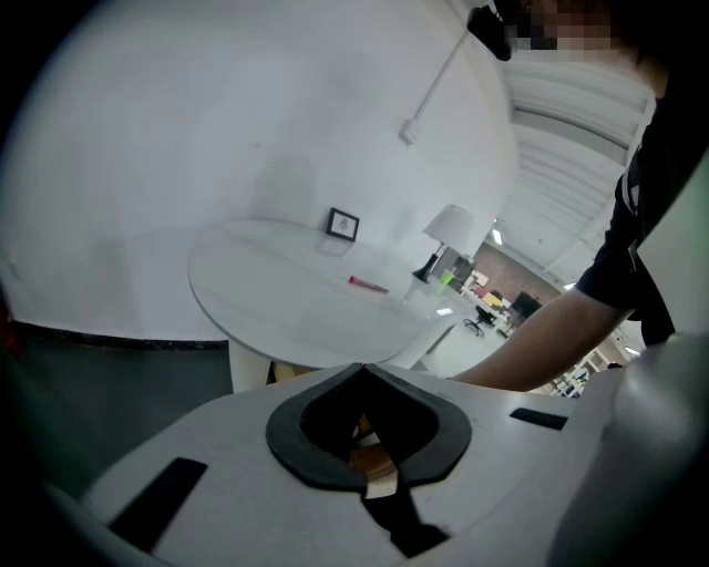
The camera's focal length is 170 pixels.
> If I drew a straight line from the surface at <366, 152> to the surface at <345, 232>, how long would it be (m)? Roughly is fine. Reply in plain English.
approx 0.35 m
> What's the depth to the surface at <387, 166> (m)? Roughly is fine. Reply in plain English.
Close to 0.67 m.
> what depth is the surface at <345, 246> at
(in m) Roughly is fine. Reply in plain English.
Depth: 0.64 m.
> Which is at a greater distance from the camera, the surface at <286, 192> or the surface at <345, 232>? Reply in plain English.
It's the surface at <345, 232>.
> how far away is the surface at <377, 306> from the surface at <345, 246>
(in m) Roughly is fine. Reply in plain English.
Roughly 0.36 m.
